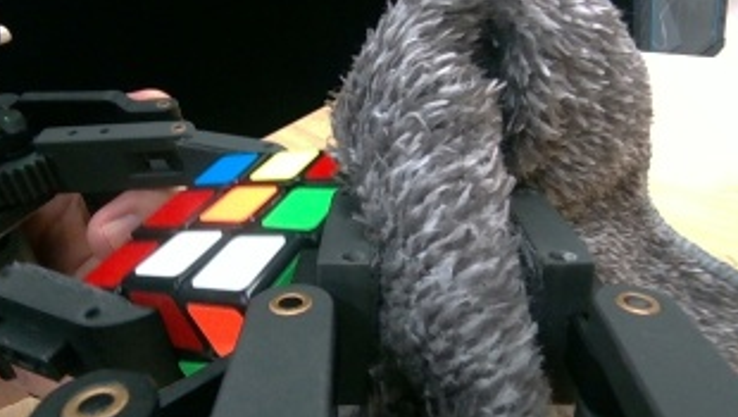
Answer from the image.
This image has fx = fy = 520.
Prompt: Camera distance of the cloth at column 470, row 237?
Response: 75 mm

Prompt: What's the distance from my viewpoint to the cube at column 232, row 237?
Response: 114 mm

Prompt: From the camera, how far is the surface at column 53, row 75?
Response: 890 mm

Prompt: What is the Euclidean distance between the cube at column 232, row 237 and the cloth at column 470, row 237?
Response: 59 mm

